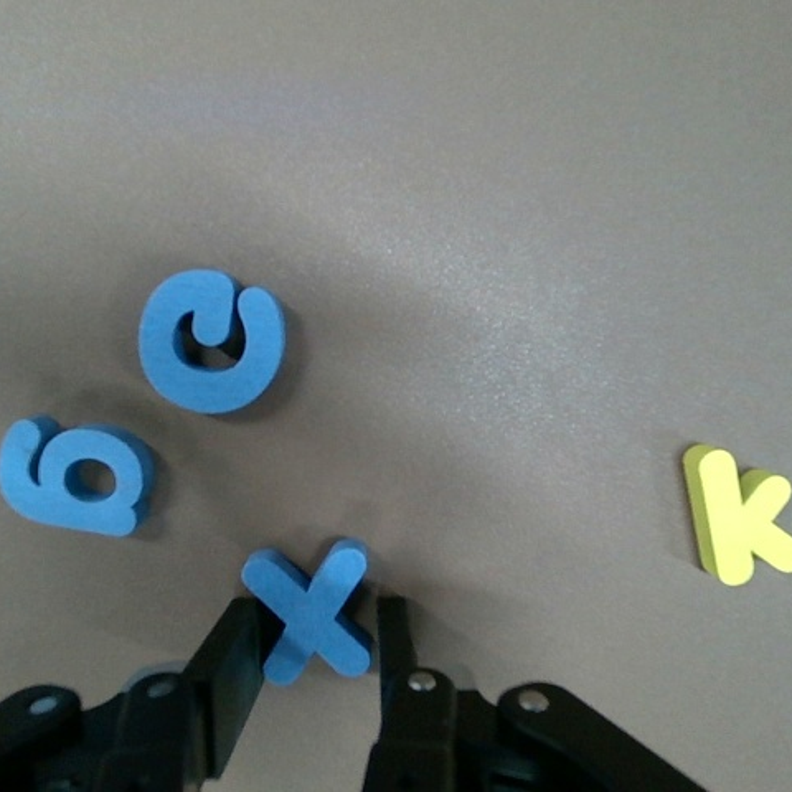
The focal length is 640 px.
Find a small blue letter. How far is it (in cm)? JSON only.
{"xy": [37, 474], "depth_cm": 14.4}
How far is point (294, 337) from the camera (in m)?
0.15
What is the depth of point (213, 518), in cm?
15.1
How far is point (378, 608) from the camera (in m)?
0.15
